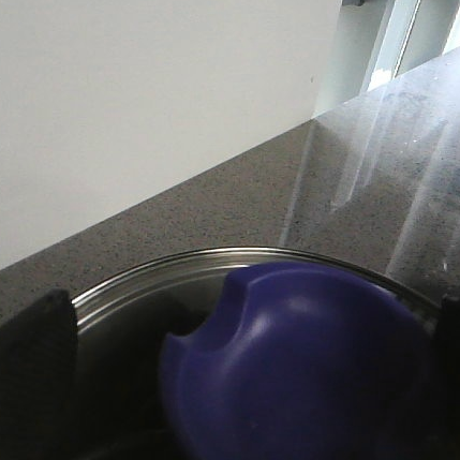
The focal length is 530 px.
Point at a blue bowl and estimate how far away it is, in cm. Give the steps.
Pixel: (309, 366)
Opposite edges: (161, 360), (434, 360)
Apparent size = 434 − 161 = 273 px
Real size ≈ 5.2 cm
Depth = focal length × real size ÷ apparent size = 530 × 5.2 ÷ 273 = 10.1 cm
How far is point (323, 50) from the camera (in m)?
0.672
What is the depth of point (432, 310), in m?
0.212
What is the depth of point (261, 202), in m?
0.521
